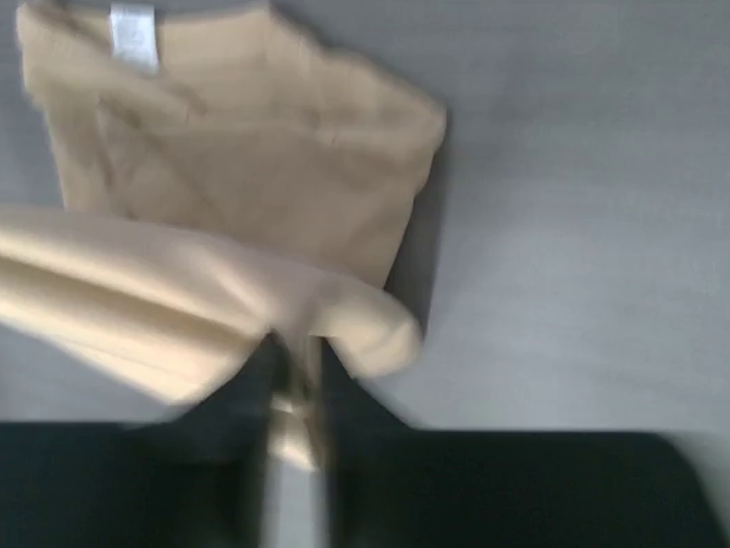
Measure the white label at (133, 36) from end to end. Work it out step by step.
Physical span ≈ 3.1 cm
Edge pixels: (131, 6), (136, 65)
Apparent span = sqrt((136 - 131)^2 + (65 - 6)^2) = 59 px
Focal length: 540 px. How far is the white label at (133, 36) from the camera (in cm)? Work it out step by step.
Distance = focal length * physical span / apparent span = 540 * 3.1 / 59 = 28.4 cm
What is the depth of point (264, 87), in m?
0.271
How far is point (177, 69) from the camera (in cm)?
29.0
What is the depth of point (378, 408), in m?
0.089
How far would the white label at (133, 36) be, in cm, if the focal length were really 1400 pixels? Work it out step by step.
Distance = focal length * physical span / apparent span = 1400 * 3.1 / 59 = 73.6 cm
